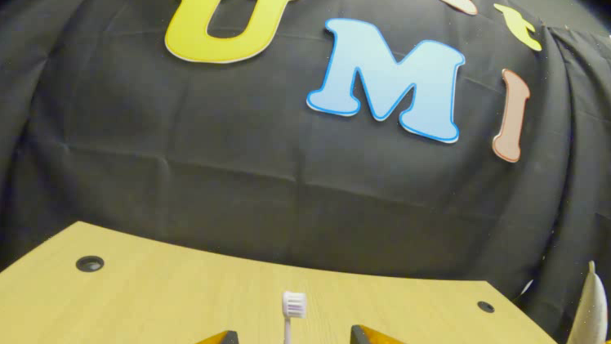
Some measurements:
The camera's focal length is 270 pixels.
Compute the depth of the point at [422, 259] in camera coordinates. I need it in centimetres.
~70.5 centimetres
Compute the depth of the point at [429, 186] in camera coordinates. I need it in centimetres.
~68.9 centimetres
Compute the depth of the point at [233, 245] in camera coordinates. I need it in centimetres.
~61.7 centimetres
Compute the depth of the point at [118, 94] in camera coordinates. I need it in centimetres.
~53.4 centimetres
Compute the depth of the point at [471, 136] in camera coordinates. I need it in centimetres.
~69.7 centimetres
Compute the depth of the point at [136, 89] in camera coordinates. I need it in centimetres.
~54.3 centimetres
